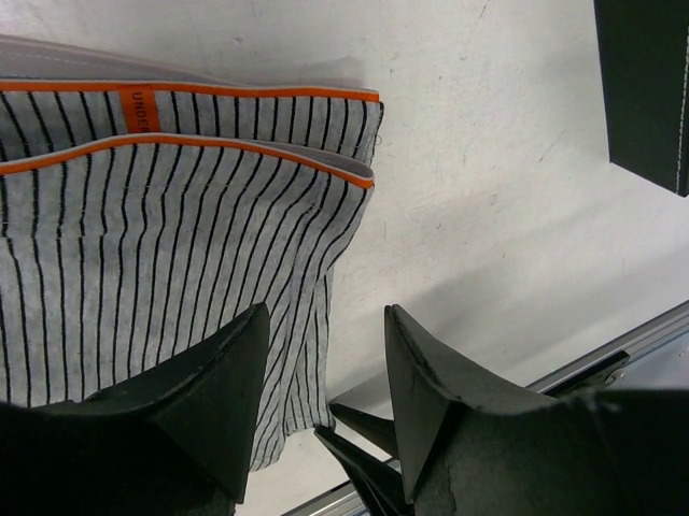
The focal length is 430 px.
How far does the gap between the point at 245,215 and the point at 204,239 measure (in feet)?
0.06

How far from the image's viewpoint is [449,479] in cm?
6.2

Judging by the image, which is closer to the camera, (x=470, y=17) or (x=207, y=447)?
(x=207, y=447)

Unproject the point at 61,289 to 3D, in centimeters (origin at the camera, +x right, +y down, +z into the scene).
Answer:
(-10.2, 1.0, 15.2)

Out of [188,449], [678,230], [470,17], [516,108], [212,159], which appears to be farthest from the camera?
[678,230]

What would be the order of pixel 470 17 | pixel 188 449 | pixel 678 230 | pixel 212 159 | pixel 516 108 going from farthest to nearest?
pixel 678 230 → pixel 516 108 → pixel 470 17 → pixel 212 159 → pixel 188 449

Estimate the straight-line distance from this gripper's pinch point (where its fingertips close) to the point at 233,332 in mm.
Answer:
44

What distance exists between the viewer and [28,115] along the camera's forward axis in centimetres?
12.2

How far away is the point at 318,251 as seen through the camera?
0.592 ft

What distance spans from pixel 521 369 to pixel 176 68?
40.3cm

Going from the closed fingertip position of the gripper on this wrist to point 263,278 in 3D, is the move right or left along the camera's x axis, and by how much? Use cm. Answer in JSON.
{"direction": "left", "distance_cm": 3.0}

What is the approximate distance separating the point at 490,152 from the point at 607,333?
35.8 centimetres

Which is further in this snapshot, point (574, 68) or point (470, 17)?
point (574, 68)

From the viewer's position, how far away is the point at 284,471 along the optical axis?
0.33 meters

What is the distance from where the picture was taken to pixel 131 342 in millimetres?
180

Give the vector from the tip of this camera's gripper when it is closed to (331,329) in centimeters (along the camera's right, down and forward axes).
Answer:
(-0.2, 2.2, 10.0)

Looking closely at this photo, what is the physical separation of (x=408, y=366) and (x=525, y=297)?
0.877ft

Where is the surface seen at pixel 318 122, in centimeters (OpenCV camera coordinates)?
(-0.9, -5.2, 15.5)

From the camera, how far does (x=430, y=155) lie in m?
0.20

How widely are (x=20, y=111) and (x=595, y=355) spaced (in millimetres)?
559

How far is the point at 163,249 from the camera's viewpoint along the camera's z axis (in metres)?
0.16

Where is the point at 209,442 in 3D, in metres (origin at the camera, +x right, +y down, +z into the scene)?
(-0.026, 0.036, 0.083)

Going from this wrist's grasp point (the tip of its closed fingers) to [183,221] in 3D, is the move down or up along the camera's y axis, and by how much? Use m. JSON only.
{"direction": "up", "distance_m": 0.032}

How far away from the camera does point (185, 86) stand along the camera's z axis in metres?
0.13

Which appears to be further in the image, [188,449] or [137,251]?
[137,251]

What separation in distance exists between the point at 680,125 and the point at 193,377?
237 millimetres

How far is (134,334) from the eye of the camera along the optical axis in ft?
0.58
